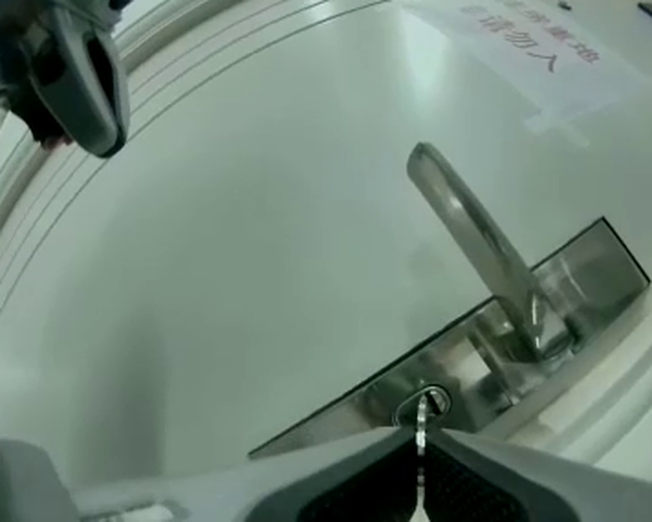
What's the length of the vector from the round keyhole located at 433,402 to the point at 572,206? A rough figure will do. 0.19 m.
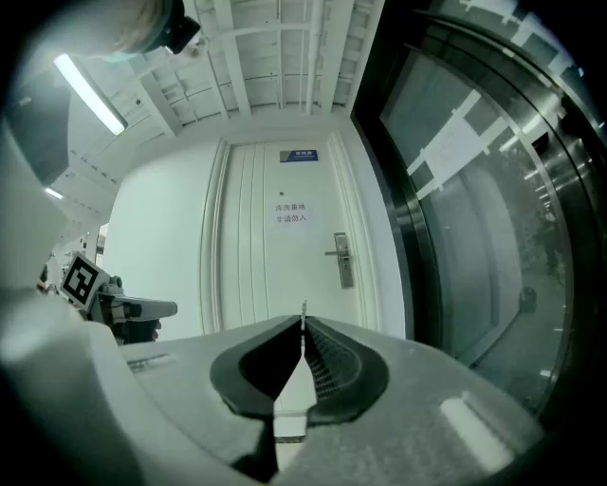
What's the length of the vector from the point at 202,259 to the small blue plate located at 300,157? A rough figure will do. 0.97 m.
